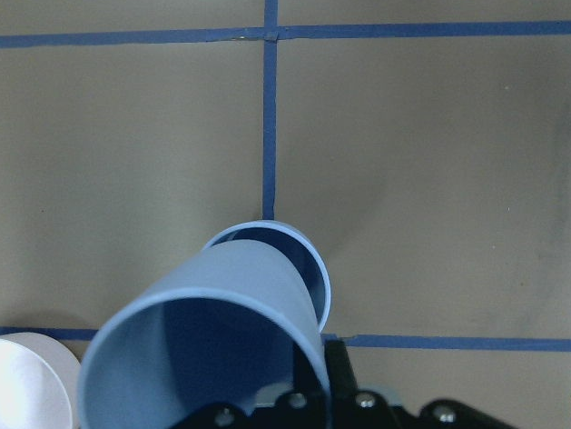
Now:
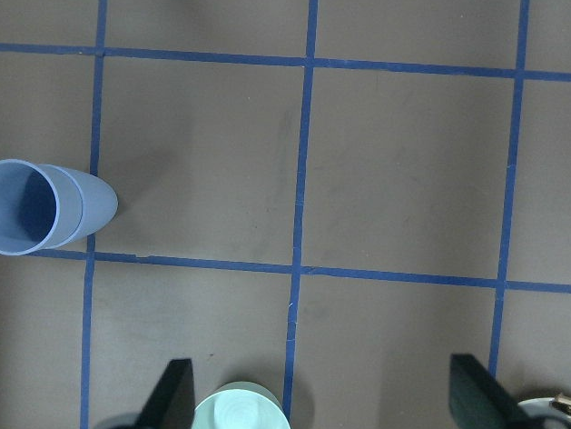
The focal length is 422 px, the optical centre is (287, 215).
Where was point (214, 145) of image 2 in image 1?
[454, 164]
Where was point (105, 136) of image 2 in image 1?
[284, 161]
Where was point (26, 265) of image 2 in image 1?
hidden
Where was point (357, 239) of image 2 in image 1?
out of view
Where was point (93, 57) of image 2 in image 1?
[261, 43]
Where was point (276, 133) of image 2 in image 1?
[552, 139]
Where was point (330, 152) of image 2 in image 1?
out of view
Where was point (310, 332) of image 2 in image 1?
out of view
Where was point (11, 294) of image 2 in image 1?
hidden
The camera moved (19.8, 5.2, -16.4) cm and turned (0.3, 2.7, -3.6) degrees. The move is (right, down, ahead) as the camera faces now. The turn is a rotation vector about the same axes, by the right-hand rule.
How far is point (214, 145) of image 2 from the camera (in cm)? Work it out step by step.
Match in image 1: (454, 164)
Lens distortion: small
With the camera's turn undone = (454, 164) rotated by (-0.3, -2.7, 3.6) degrees = (434, 177)
Parallax in x = 434 - 214 = 220 px
Pixels from centre = 434 - 287 = 147 px
Depth = (focal length × move right - pixels from centre × move ahead) / parallax = (422 × 19.8 - 147 × (-16.4)) / 220 = (8355.6 - (-2410.8)) / 220 = 10766.4 / 220 = 48.9 cm
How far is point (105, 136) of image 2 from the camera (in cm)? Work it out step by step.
Match in image 1: (284, 161)
Lens distortion: small
With the camera's turn undone = (284, 161) rotated by (-0.3, -2.7, 3.6) degrees = (267, 162)
Parallax in x = 267 - 105 = 162 px
Pixels from centre = 267 - 287 = -20 px
Depth = (focal length × move right - pixels from centre × move ahead) / parallax = (422 × 19.8 - (-20) × (-16.4)) / 162 = (8355.6 - 328) / 162 = 8027.6 / 162 = 49.6 cm
